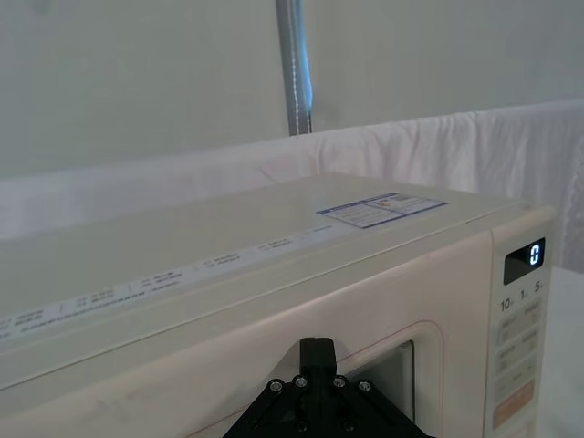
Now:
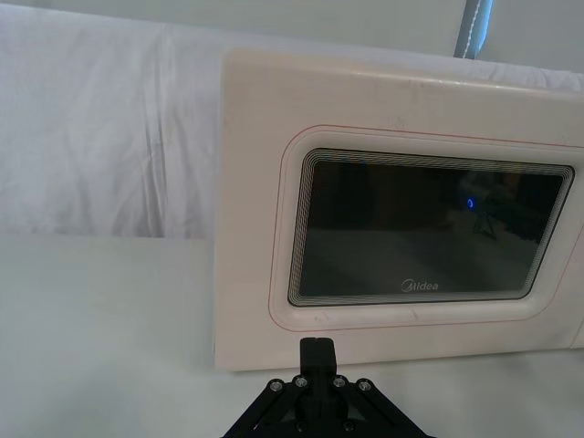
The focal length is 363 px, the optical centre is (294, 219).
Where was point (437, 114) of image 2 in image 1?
[188, 411]
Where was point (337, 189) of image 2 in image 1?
out of view
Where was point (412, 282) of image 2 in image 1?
out of view
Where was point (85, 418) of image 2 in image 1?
out of view
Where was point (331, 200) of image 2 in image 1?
out of view
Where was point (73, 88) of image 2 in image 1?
out of view
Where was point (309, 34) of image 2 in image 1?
[119, 134]
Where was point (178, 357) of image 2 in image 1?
out of view
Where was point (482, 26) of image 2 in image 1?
[304, 83]
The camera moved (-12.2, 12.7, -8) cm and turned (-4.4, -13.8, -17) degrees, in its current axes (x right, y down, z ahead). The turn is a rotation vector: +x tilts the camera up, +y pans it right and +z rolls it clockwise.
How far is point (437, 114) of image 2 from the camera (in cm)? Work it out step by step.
Same point in image 1: (188, 411)
Lens distortion: small
With the camera's turn undone = (188, 411) rotated by (4.4, 13.8, 17) degrees = (236, 345)
Disparity in y = 345 − 114 = 231 px
Pixels from centre = 345 − 219 = 126 px
Depth = (focal length × move down − pixels from centre × move ahead) / disparity = (363 × 12.7 − 126 × (-8)) / 231 = (4610.1 − (-1008)) / 231 = 5618.1 / 231 = 24.3 cm
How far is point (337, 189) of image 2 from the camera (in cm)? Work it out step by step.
Same point in image 1: out of view, so can't triangulate
Depth ≈ 25.2 cm
